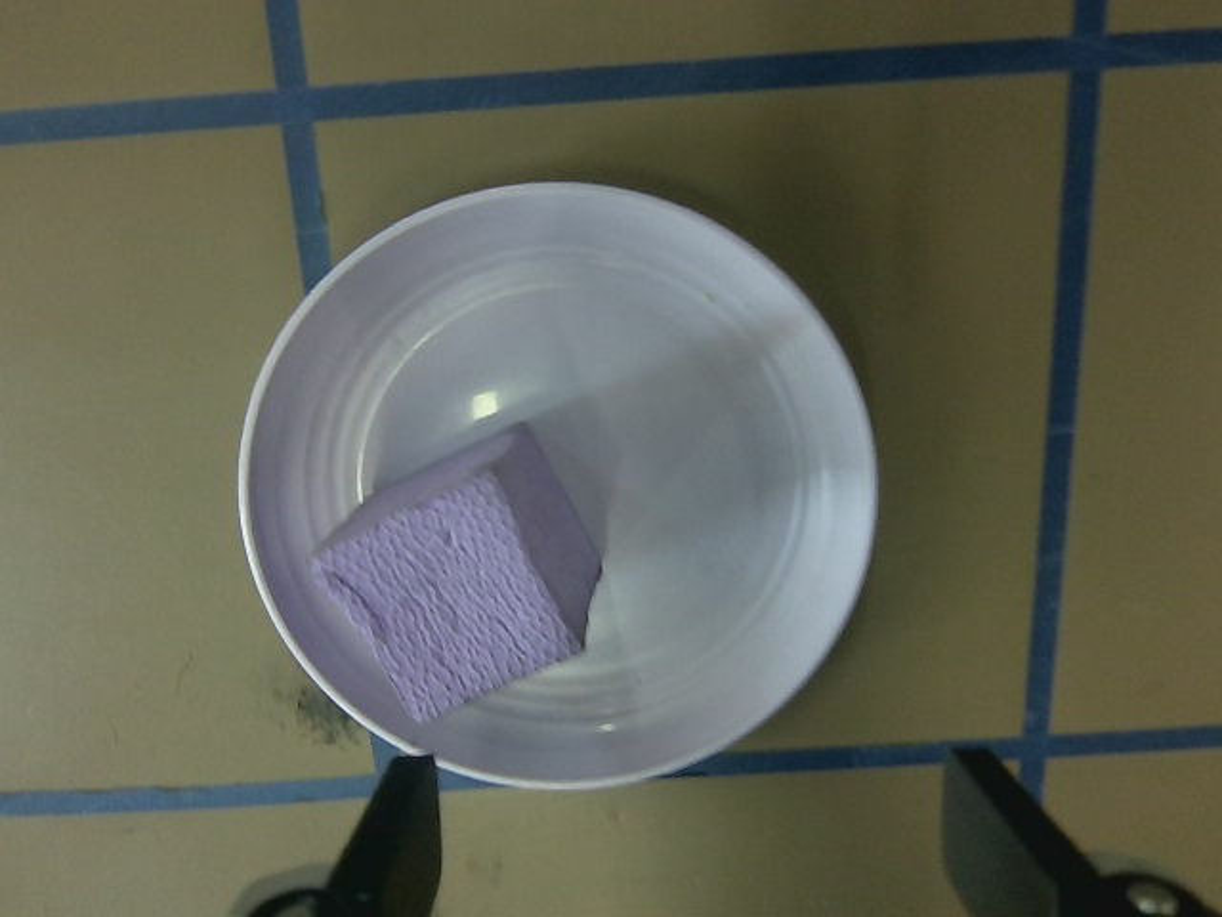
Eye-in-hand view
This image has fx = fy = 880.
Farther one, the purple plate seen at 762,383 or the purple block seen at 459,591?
purple plate
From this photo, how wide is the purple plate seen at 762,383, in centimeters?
19.9
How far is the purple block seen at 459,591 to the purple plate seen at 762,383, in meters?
0.121
